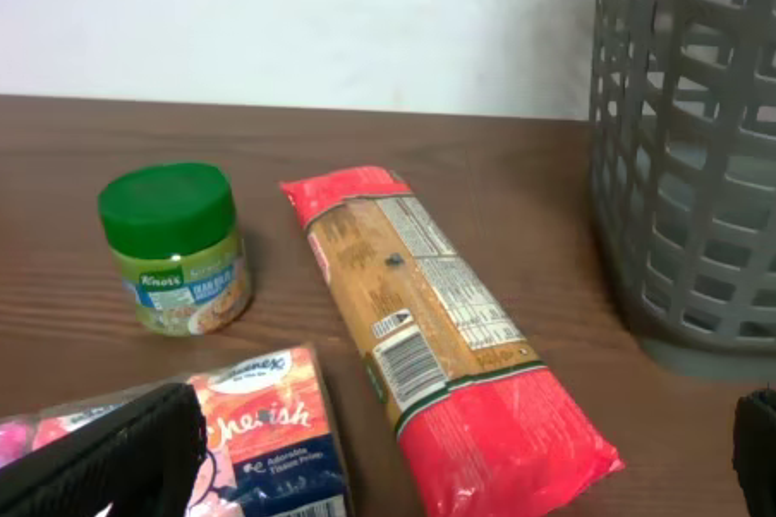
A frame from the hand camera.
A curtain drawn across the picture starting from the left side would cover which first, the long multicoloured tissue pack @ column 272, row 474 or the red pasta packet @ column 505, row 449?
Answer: the long multicoloured tissue pack
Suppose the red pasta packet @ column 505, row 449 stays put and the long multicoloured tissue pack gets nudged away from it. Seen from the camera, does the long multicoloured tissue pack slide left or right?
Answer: left
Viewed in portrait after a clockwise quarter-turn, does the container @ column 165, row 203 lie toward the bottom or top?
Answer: top
